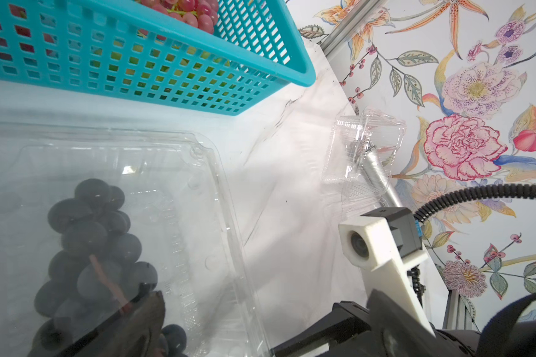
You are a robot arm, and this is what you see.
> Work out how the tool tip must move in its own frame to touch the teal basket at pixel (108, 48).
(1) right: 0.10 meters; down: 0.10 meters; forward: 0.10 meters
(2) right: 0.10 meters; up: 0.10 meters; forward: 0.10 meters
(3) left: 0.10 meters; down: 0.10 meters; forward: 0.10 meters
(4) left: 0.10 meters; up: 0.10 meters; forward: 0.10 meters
4
